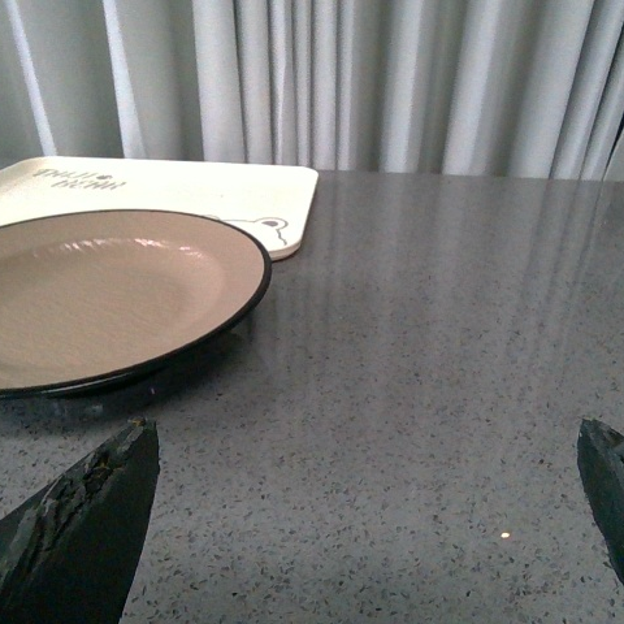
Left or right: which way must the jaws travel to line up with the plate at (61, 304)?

Left

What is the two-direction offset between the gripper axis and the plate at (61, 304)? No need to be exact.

0.17 m left, 0.09 m down

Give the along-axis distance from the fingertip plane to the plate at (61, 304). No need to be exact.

Roughly 0.22 m

